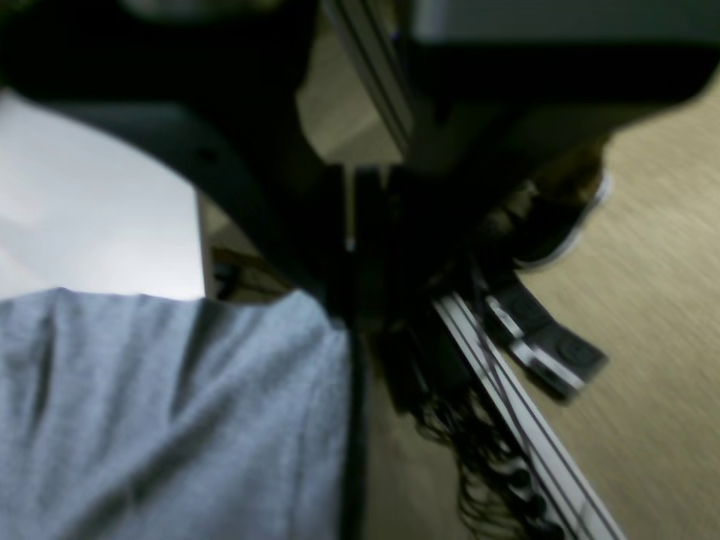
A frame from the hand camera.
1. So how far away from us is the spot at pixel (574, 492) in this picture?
approx. 25.4 inches
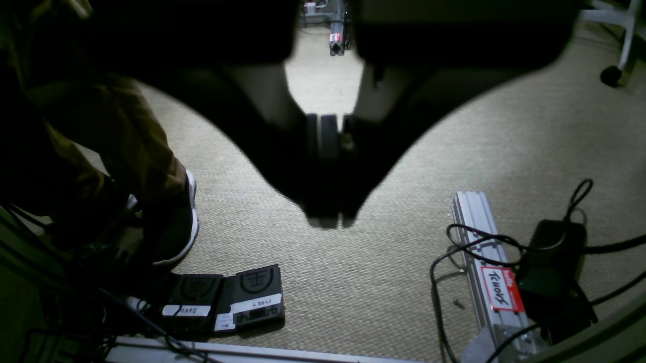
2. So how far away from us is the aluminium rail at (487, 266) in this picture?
approx. 20.7 inches
